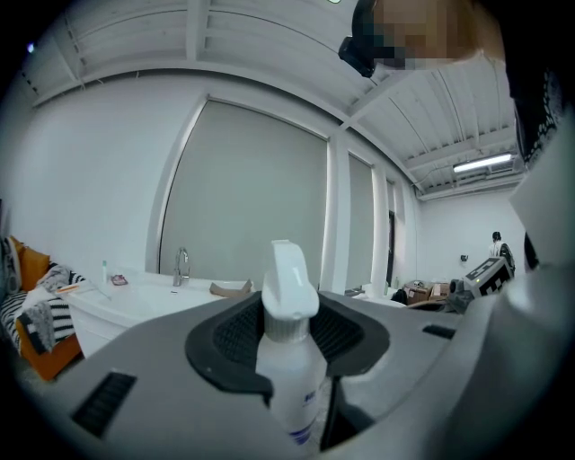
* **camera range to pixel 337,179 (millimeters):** 1442
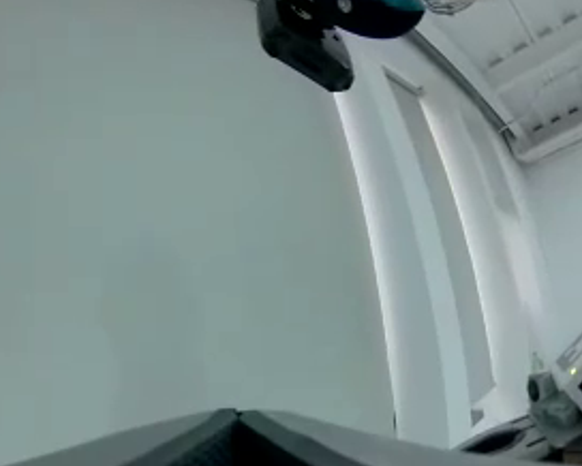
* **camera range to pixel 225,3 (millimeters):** 1102
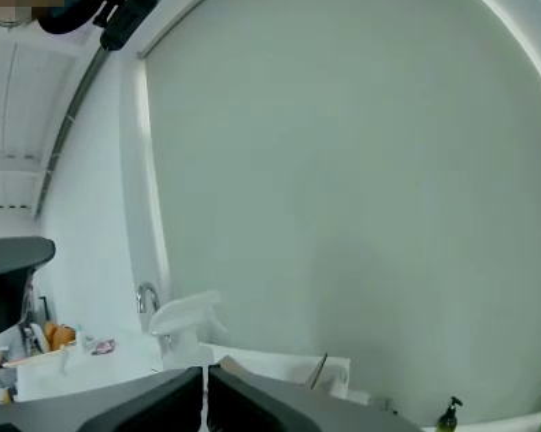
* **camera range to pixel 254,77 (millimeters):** 749
